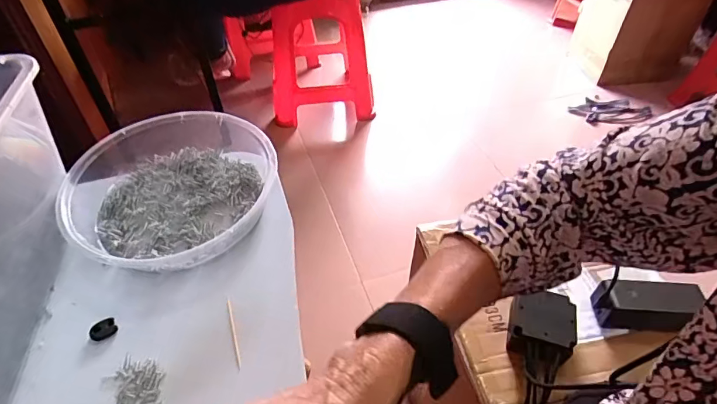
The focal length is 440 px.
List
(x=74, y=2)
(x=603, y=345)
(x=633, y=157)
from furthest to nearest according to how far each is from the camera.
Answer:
1. (x=74, y=2)
2. (x=603, y=345)
3. (x=633, y=157)

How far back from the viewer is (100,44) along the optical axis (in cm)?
156.7

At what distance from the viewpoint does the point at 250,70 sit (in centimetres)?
209.1

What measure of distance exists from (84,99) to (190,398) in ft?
4.441

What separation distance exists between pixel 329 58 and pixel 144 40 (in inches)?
36.68

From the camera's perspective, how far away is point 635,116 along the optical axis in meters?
1.842

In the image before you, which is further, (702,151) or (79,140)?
(79,140)

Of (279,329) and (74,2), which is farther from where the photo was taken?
(74,2)

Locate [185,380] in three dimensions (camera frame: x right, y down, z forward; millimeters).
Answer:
(-123, 127, 311)

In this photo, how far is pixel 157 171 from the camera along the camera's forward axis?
45.0 centimetres

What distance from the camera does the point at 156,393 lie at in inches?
12.00

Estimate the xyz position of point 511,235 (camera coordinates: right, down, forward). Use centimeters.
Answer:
(10.1, 2.2, 28.9)

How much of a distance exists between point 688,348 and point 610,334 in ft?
1.215

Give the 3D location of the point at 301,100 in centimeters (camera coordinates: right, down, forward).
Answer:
(-23.1, -41.2, 177.2)

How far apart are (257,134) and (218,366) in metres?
0.219

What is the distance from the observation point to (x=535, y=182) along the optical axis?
1.009 feet

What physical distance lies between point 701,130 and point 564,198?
0.085 metres

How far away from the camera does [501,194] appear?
1.030 ft

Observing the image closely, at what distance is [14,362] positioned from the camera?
309 mm

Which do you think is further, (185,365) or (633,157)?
(185,365)

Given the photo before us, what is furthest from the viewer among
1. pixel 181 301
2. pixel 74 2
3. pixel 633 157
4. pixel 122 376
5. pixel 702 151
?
pixel 74 2

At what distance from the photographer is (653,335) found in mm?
587

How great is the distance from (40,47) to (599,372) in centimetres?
149.7
